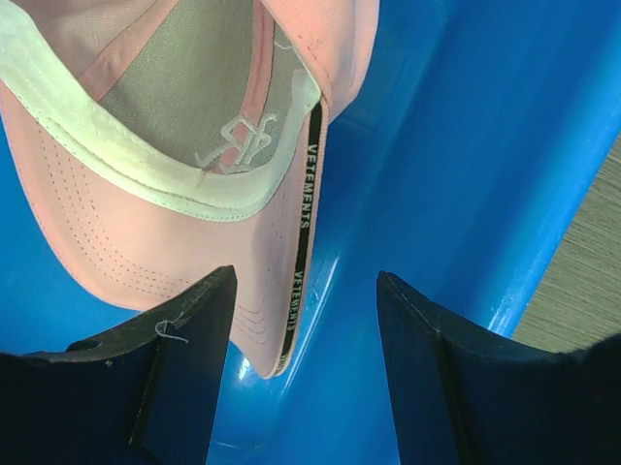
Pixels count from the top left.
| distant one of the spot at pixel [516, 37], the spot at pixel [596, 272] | spot at pixel [596, 272] |
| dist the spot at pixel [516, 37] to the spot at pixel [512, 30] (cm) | 0.6 |
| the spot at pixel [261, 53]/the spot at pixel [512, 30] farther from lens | spot at pixel [261, 53] |
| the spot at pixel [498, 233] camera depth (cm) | 12.4 |
